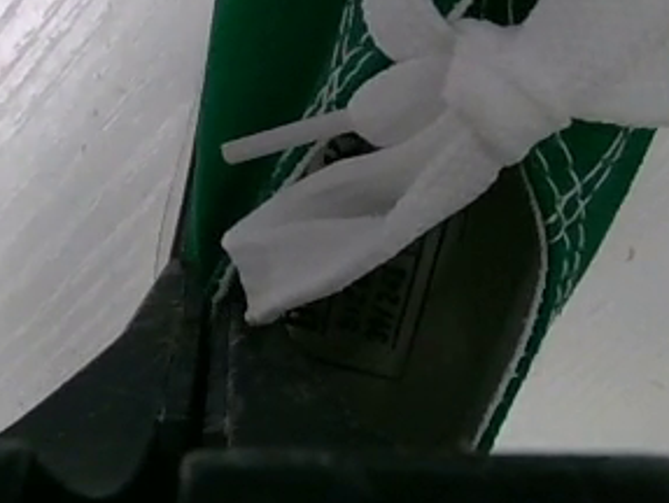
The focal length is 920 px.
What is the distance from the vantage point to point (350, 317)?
0.387 feet

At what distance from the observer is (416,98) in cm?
9.8

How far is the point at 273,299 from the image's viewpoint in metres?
0.110

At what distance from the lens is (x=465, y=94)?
0.092m

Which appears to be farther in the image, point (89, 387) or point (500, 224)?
point (500, 224)

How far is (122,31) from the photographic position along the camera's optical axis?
6.49 inches

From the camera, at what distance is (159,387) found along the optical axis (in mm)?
91

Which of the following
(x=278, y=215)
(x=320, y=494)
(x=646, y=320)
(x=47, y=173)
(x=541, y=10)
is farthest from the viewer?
(x=646, y=320)

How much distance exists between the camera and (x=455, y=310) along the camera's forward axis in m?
0.118

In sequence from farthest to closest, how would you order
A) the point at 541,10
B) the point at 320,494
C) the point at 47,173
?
the point at 47,173 > the point at 541,10 > the point at 320,494

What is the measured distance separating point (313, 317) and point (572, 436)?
11.2 cm

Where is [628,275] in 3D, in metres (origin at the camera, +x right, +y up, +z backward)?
(0.060, -0.005, -0.195)

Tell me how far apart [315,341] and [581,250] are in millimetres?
36

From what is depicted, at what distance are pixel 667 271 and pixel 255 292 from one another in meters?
0.115

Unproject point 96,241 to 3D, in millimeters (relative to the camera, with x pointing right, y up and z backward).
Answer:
(-48, 2, -181)

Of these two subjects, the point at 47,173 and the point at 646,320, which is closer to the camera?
the point at 47,173

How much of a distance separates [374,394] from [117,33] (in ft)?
0.282

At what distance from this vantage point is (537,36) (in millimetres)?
89

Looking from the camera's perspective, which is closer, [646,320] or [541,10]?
[541,10]

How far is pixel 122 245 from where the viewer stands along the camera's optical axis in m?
0.181

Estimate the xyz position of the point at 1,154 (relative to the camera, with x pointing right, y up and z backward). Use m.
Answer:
(-0.065, 0.019, -0.172)
